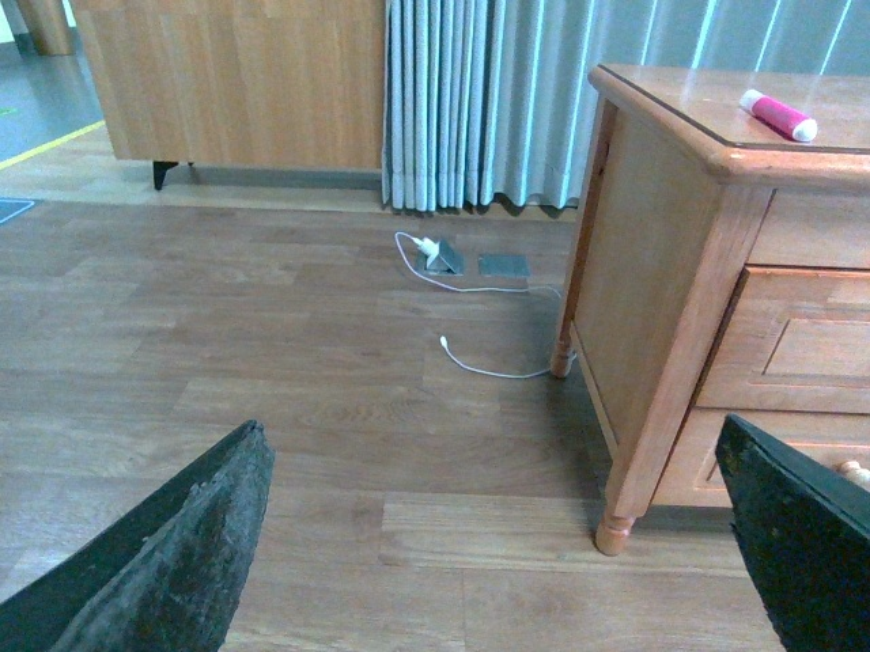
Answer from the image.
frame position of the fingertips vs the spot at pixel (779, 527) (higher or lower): higher
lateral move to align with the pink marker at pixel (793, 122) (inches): right 10.0
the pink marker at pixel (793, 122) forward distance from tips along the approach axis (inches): 13.4
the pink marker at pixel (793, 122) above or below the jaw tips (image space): above
